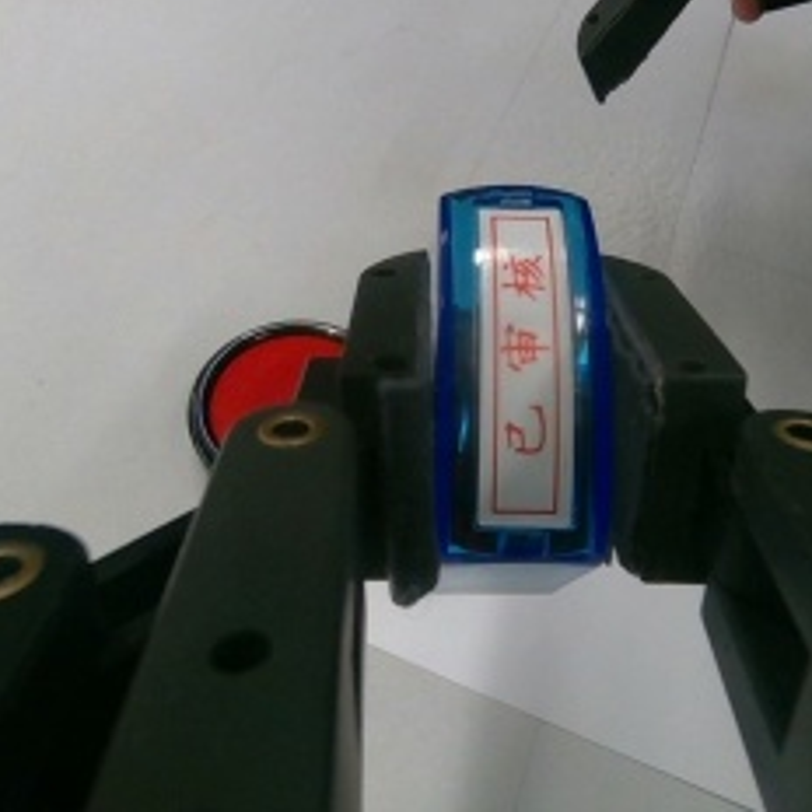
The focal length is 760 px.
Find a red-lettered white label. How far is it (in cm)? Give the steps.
Location: (523, 491)
Edge pixels: (525, 211), (525, 526)
Size in pixels = 526 - 211 = 315 px
Real size ≈ 4.4 cm
Depth = focal length × real size / size in pixels = 760 × 4.4 / 315 = 10.6 cm
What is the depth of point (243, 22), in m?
0.378
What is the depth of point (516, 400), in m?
0.099
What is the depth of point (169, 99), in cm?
34.0
